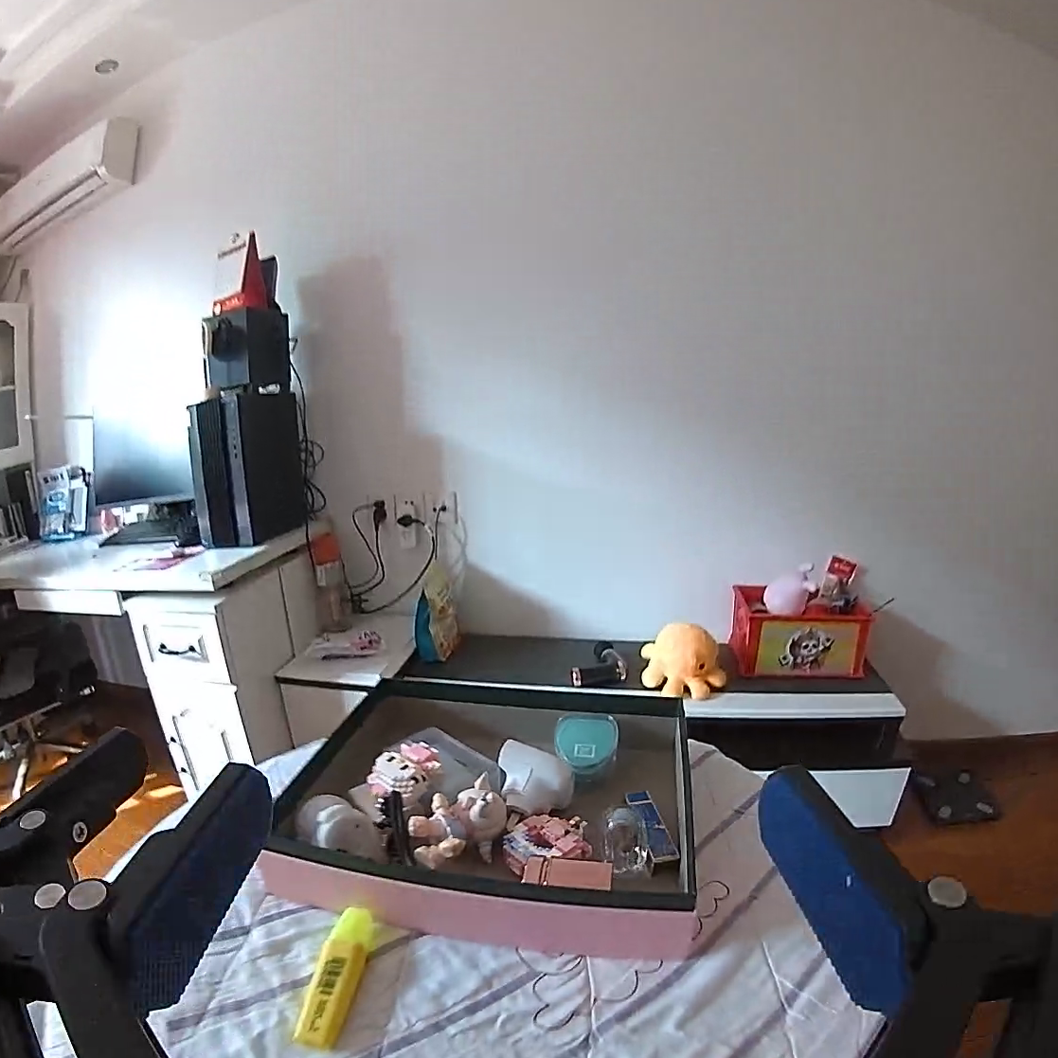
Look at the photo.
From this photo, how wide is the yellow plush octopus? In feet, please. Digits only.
0.5

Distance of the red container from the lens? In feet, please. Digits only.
4.1

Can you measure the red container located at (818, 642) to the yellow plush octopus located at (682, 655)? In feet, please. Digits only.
1.2

